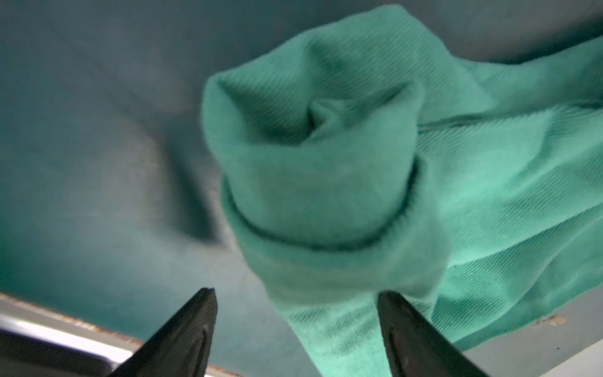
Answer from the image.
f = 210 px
What's nearer the camera in this picture, point [57, 212] or point [512, 209]? -> point [57, 212]
Let me know the depth of point [94, 262]. -> roughly 9.8 cm
Estimate the distance from the camera to point [121, 335]. -> roughly 12.2 cm
Can you estimate how far point [421, 356] is from point [57, 212]? -> roughly 14.2 cm
Any idea how far point [177, 134] is from point [390, 319]? -> roughly 10.8 cm
